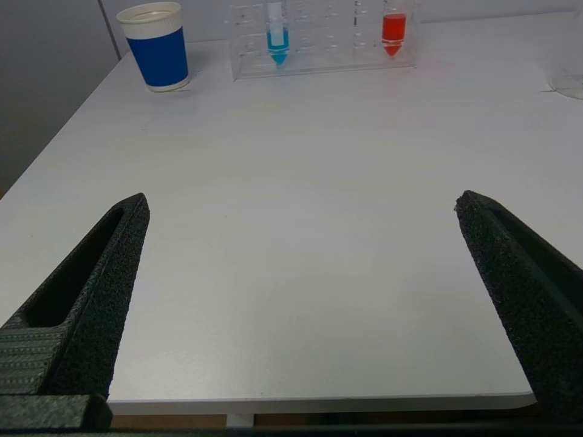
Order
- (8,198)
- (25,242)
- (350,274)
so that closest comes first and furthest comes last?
1. (350,274)
2. (25,242)
3. (8,198)

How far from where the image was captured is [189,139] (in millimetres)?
413

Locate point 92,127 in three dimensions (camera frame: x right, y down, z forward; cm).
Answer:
(-23.2, -10.7, 44.6)

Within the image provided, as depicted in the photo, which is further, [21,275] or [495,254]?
[21,275]

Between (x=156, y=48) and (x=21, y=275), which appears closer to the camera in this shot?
(x=21, y=275)

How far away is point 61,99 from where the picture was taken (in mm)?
800

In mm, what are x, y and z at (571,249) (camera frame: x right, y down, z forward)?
(187, 21, 268)

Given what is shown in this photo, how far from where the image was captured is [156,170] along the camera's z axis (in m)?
0.374

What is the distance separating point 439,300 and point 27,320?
0.742 ft

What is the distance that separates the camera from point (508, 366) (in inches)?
8.36

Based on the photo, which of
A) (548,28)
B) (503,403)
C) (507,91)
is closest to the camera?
(503,403)

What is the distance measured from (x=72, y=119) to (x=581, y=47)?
572 mm

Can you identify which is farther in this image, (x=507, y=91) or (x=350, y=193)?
(x=507, y=91)

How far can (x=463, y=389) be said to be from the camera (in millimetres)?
206

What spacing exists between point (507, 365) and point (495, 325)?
0.024m

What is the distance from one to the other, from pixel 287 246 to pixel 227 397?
0.373ft

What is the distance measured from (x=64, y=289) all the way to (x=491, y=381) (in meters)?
0.211

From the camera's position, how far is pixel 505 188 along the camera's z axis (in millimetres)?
317

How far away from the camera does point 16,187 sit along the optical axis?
1.206 feet

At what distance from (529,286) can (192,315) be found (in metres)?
0.207

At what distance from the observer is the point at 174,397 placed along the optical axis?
0.696 ft

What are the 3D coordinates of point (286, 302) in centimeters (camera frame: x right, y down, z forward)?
(-0.3, 5.4, 25.2)

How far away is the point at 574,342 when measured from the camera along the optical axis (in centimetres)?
7.2
